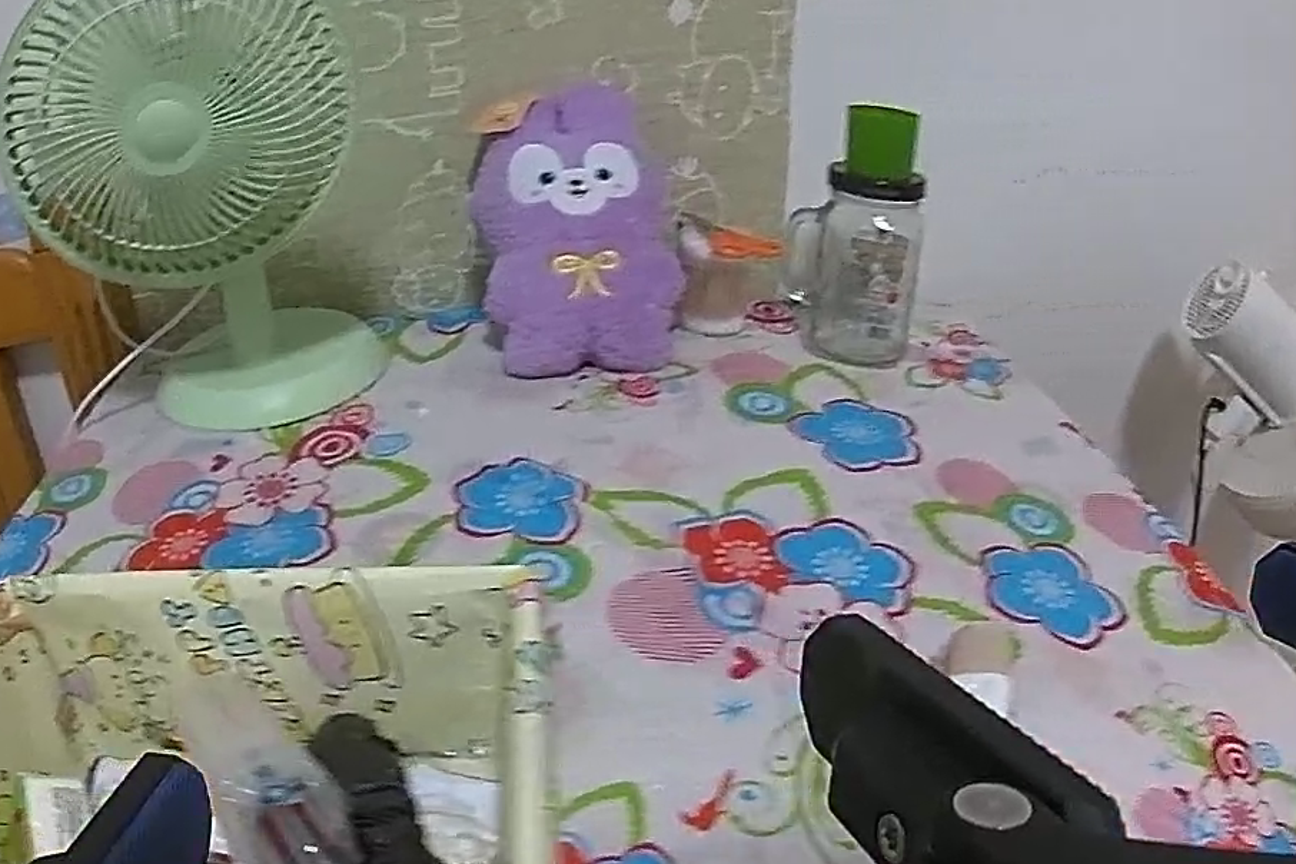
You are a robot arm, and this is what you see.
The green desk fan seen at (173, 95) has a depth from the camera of 0.392m.
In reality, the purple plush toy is 0.127m wide.
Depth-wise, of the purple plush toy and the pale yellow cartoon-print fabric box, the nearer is the pale yellow cartoon-print fabric box.
